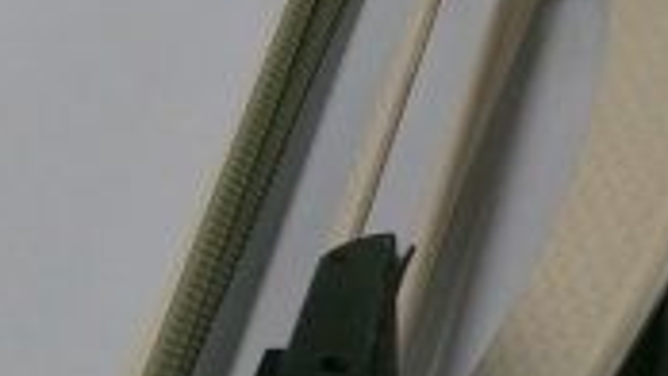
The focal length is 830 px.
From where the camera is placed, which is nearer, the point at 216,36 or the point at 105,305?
the point at 105,305

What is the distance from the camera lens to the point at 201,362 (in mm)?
183

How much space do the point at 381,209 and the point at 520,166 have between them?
0.03 meters

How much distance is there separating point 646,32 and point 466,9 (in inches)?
4.61

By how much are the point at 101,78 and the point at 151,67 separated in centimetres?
1.8

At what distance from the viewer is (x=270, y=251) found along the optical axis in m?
0.19

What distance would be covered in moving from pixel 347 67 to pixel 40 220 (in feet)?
0.31

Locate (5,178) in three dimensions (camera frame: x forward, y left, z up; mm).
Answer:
(248, 93, 2)

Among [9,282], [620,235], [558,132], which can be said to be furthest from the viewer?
[9,282]

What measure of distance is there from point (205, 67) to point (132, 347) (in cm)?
8.0

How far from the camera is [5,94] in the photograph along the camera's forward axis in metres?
0.27

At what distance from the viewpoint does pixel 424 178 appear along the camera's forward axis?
0.590 feet

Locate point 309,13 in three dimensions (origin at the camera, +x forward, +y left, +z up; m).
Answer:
(0.215, 0.006, 0.044)

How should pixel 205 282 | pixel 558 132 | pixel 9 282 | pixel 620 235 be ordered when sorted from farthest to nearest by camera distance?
pixel 9 282
pixel 205 282
pixel 558 132
pixel 620 235

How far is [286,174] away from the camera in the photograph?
0.20 m

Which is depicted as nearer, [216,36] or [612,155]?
[612,155]

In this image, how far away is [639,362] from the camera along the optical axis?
3.45 inches

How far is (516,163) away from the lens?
17.1 centimetres

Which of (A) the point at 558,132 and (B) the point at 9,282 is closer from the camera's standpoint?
(A) the point at 558,132

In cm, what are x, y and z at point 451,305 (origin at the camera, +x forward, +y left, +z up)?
(16.2, -2.3, -2.3)

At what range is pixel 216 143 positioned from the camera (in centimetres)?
21.5

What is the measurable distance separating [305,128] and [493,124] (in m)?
0.05

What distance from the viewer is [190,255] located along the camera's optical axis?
19.8 centimetres
